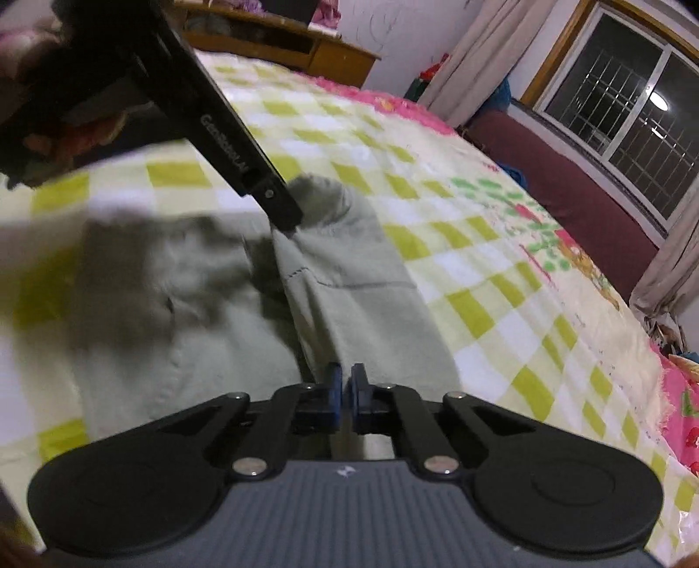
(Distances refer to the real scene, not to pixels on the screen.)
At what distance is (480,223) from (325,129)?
0.298 metres

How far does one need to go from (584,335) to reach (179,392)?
0.582 m

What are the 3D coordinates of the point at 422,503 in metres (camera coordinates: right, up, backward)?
(0.013, -0.036, -0.045)

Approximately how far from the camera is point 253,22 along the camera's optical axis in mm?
982

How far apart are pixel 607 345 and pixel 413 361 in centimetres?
54.8

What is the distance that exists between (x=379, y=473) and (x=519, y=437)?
1.29 inches

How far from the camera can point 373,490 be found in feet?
0.162

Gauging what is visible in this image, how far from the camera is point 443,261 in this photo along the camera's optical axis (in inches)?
14.44

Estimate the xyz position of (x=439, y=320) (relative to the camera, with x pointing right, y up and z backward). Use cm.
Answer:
(8.4, -2.6, -28.1)

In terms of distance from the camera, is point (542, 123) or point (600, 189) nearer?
point (600, 189)

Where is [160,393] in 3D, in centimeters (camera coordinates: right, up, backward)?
(-9.1, -5.1, -13.7)

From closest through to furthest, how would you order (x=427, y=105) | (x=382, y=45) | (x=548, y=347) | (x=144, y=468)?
(x=144, y=468) < (x=548, y=347) < (x=382, y=45) < (x=427, y=105)

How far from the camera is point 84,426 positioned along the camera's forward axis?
0.347 feet

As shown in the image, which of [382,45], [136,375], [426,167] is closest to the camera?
[136,375]

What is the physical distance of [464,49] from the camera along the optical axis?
178.1cm

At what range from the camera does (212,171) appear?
273 mm

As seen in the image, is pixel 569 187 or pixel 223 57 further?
pixel 569 187

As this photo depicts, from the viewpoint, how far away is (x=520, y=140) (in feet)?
5.839

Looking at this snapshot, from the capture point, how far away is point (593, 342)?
0.447 metres

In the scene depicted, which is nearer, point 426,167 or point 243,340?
point 243,340

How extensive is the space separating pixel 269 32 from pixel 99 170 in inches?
52.83

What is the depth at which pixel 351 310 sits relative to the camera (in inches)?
7.35

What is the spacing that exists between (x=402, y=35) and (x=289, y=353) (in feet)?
7.963
